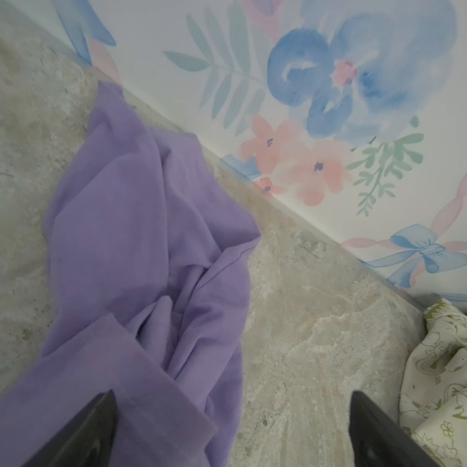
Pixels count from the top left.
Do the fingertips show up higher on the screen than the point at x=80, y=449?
yes
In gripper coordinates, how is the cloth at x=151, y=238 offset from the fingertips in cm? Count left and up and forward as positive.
5.5, 0.6, 11.9
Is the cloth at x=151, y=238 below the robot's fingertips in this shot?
no
